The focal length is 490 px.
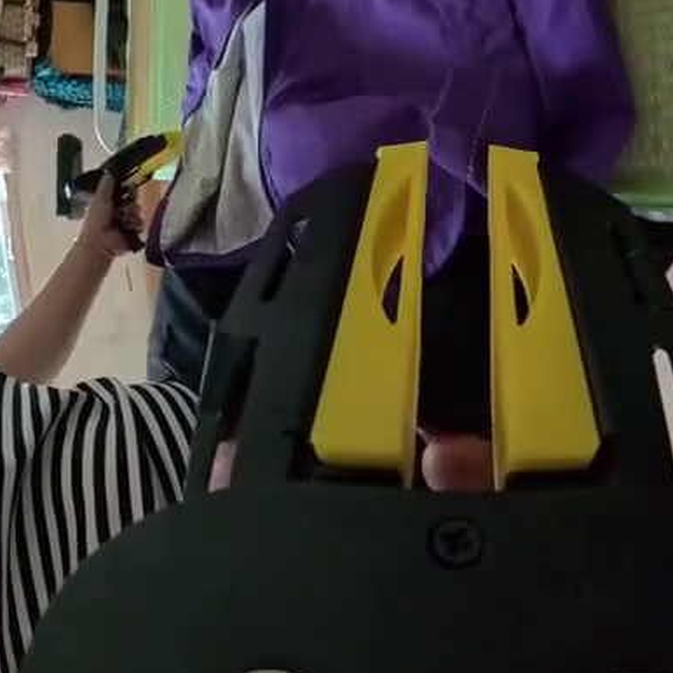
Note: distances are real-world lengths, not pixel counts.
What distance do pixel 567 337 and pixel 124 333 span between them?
316.8cm

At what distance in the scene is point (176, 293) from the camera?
595 mm

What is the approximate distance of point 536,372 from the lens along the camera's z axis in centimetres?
7.1

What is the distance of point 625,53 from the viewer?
0.531 feet

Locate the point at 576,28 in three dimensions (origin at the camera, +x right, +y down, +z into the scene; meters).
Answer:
(0.102, -0.130, 0.164)

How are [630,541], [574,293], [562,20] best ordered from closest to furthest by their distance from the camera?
[630,541] < [574,293] < [562,20]

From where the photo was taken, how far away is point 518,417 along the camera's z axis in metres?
0.068

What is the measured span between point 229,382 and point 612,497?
5.7cm

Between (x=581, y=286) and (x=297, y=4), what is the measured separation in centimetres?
35.6

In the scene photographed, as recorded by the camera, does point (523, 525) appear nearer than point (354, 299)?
Yes

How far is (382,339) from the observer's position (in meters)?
0.078

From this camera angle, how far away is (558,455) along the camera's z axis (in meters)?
0.064

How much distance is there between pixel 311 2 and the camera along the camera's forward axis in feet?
1.028

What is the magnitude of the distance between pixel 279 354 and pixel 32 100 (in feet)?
9.805

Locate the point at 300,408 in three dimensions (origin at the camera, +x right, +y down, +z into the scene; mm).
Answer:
(-5, 11, 74)

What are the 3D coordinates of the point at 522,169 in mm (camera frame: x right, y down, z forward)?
(40, -35, 96)

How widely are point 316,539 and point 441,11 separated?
0.264 m

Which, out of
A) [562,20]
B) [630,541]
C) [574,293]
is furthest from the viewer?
[562,20]

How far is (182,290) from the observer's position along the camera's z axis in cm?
58.7

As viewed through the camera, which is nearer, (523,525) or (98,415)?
(523,525)

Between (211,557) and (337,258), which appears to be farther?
(337,258)

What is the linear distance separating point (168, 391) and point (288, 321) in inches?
18.10

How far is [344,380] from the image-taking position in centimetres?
7.6
